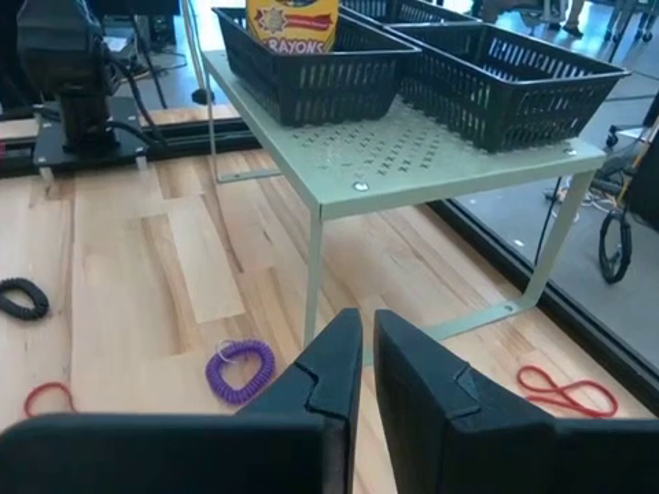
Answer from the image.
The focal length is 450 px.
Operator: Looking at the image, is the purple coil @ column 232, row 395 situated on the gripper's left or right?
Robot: left
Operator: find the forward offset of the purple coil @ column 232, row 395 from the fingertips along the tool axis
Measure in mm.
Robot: 158 mm
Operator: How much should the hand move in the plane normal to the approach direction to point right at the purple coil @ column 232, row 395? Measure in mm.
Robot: left: 79 mm / down: 149 mm
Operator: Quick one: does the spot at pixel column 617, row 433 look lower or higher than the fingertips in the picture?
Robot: lower
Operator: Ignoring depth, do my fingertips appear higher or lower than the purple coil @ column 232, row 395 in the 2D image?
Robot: higher
